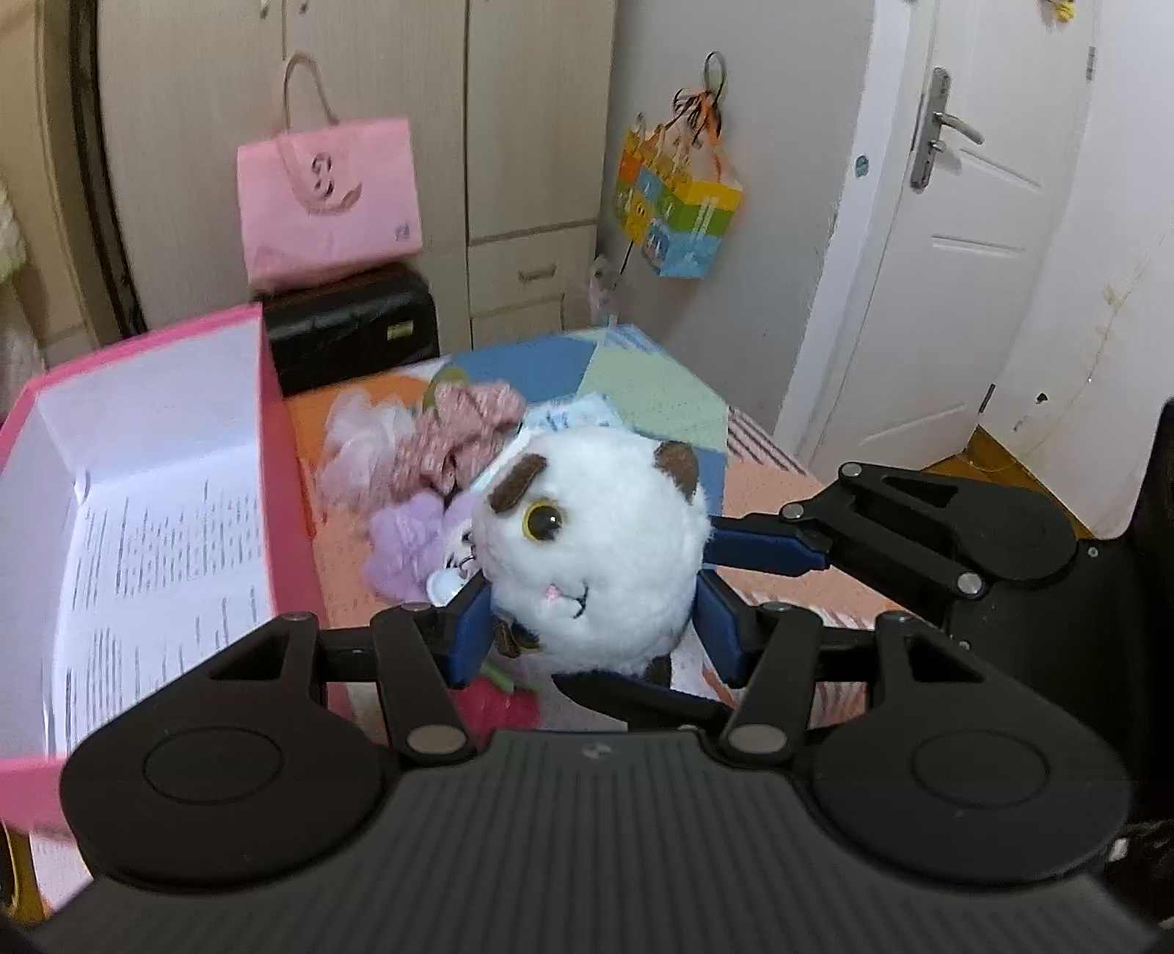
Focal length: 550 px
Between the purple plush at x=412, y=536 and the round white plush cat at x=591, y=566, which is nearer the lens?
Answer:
the round white plush cat
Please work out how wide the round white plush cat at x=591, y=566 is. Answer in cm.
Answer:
5.8 cm
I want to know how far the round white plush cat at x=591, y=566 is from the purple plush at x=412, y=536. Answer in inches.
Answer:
6.3 in
